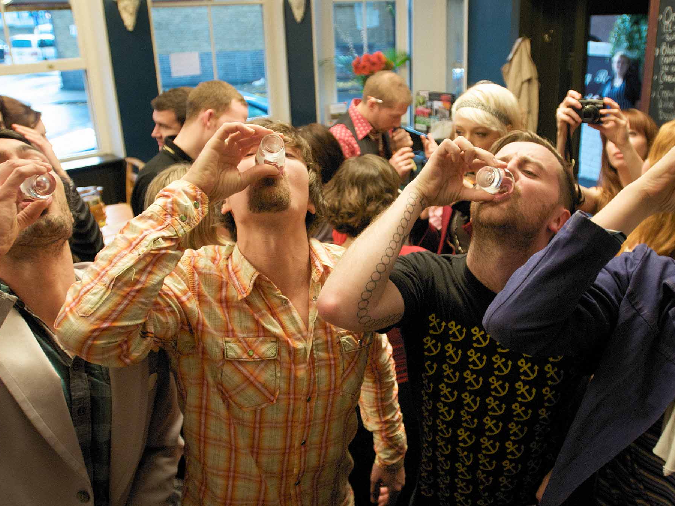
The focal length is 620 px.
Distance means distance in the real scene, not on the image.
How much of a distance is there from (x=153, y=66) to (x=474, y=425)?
518 cm

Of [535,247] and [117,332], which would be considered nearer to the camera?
[117,332]

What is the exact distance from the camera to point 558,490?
1207 mm

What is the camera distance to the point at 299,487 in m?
1.43

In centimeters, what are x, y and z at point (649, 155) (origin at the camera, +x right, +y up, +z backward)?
(101, 32, -195)

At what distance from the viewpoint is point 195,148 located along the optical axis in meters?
3.00

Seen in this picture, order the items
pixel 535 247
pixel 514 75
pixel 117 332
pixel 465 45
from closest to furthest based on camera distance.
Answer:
pixel 117 332
pixel 535 247
pixel 514 75
pixel 465 45

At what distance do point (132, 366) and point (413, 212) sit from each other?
682 mm

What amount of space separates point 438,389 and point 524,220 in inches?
17.0

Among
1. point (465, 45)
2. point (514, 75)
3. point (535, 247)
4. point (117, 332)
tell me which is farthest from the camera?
point (465, 45)

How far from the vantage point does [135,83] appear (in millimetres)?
5628

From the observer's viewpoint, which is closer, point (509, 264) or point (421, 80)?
point (509, 264)

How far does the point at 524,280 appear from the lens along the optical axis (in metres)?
1.14

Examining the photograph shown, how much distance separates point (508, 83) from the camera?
4.87 m

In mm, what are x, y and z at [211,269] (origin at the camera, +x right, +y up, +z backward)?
(-282, -37, -1401)

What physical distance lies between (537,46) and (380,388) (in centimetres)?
442

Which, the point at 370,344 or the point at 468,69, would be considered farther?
the point at 468,69

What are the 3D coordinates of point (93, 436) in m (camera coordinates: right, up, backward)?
(-0.53, -0.40, -1.37)

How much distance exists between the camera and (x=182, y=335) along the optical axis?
53.4 inches

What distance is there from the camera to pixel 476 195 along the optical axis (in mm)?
1364

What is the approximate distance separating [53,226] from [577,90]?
4718mm

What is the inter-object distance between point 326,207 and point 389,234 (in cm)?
56

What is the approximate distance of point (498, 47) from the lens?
5.55 m
